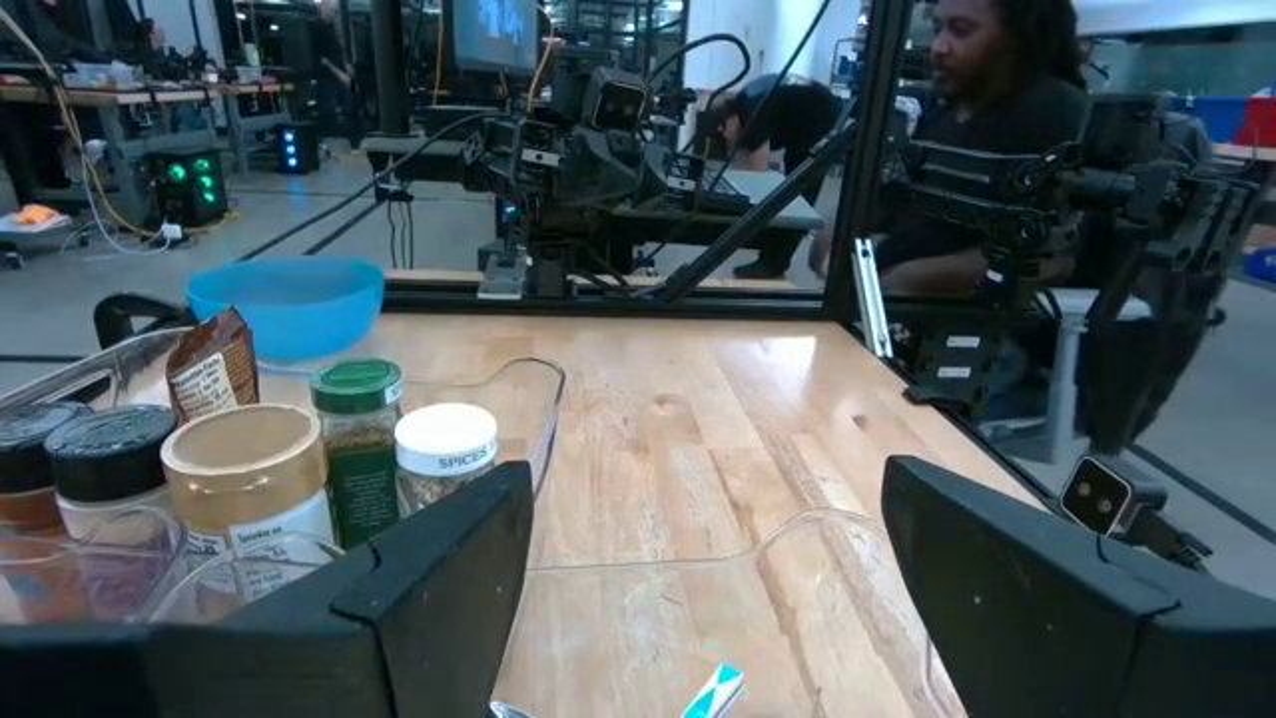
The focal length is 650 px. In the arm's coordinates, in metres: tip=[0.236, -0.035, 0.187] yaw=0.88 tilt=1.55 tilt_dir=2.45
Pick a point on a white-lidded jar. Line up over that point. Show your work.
White-lidded jar: at (445, 435)
Where the gripper would land: below the picture
Offset right in the picture ~ -0.092 m
Offset up in the picture ~ 0.156 m
Picture right, in the arm's axes = (cos(yaw), sin(yaw)) = (cos(0.88), sin(0.88)) = (0.637, 0.771)
Picture up, in the arm's axes = (-sin(yaw), cos(yaw)) = (-0.771, 0.637)
Move = offset right * picture right + offset up * picture up = -0.092 * (0.637, 0.771) + 0.156 * (-0.771, 0.637) = (-0.179, 0.028) m
Goal = tip + move = (0.236, -0.035) + (-0.179, 0.028) = (0.057, -0.007) m
Distance to move = sqrt((-0.179)**2 + 0.028**2) = 0.181 m
Lined up before moving (within 0.02 m)? 0.181 >= 0.02, so no
